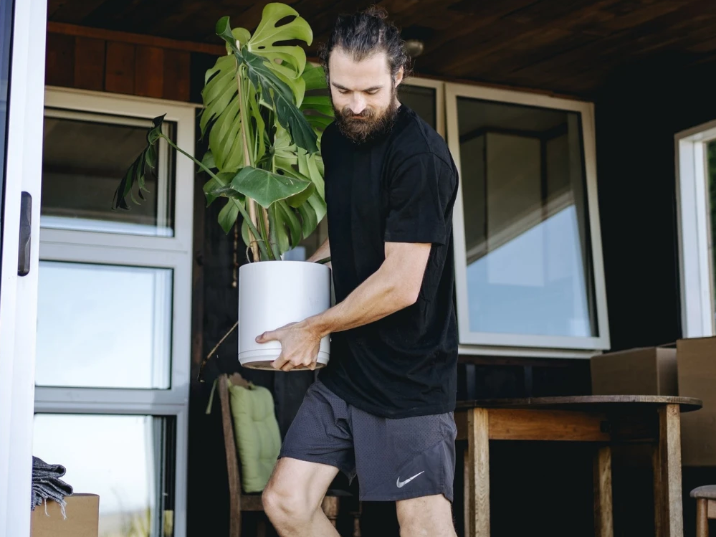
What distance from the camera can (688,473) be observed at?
17.9ft

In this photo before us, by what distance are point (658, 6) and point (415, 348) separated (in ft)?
9.26

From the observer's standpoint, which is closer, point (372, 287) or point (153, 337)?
point (372, 287)

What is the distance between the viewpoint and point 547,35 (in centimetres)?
554

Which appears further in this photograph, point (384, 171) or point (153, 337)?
point (153, 337)

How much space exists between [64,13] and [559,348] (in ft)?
9.10

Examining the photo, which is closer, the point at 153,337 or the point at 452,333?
the point at 452,333

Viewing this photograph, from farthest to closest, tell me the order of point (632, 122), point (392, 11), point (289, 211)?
1. point (632, 122)
2. point (392, 11)
3. point (289, 211)

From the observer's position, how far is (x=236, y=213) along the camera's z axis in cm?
399

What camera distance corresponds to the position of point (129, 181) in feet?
15.2

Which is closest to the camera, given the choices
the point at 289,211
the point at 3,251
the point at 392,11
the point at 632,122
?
the point at 3,251

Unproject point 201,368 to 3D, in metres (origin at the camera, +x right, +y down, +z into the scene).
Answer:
(-0.68, 0.43, 5.51)

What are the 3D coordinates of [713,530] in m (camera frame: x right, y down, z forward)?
(1.49, 1.10, 5.27)

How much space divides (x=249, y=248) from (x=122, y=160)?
2.08 metres

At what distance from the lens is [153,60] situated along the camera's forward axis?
18.4 feet

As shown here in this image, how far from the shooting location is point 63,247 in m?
5.39

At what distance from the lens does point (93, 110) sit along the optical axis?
217 inches

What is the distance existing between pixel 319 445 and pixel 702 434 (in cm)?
271

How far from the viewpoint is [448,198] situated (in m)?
2.90

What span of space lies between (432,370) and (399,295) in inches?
8.4

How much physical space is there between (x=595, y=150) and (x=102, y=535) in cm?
305

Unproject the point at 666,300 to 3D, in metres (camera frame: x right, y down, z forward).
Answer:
(1.49, 0.15, 6.03)

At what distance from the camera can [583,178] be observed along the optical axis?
6.38 metres
